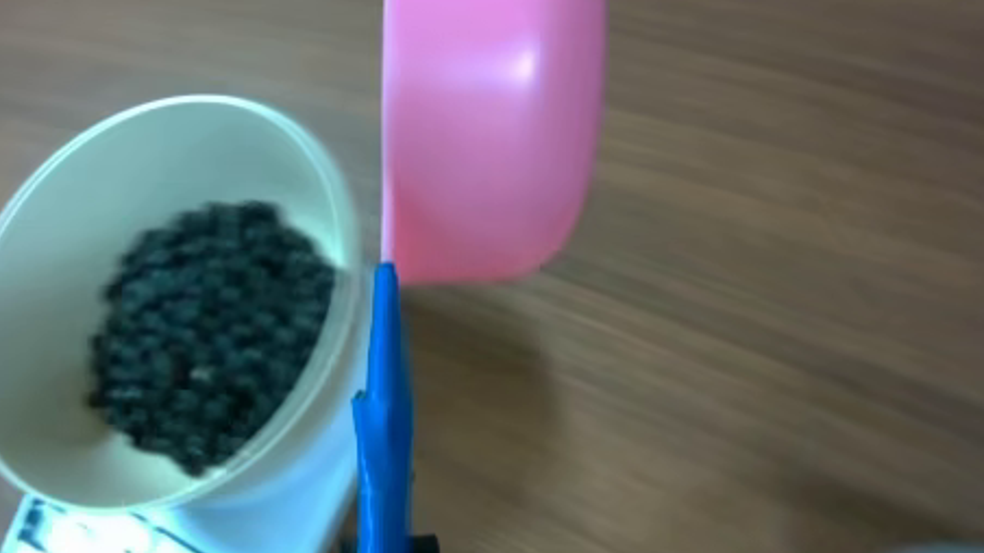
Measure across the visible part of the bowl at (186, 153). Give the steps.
Physical size ≈ 16.5 cm
Opposite edges: (158, 101), (158, 504)
Size in the image = 504 - 101 = 403 px
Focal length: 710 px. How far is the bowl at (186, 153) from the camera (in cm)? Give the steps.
Distance = focal length × physical size / size in the image = 710 × 16.5 / 403 = 29.1 cm
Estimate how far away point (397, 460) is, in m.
0.091
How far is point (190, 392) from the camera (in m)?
0.296
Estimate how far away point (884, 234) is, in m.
0.289
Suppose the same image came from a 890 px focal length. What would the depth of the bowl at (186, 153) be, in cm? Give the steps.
Distance = focal length × physical size / size in the image = 890 × 16.5 / 403 = 36.4 cm
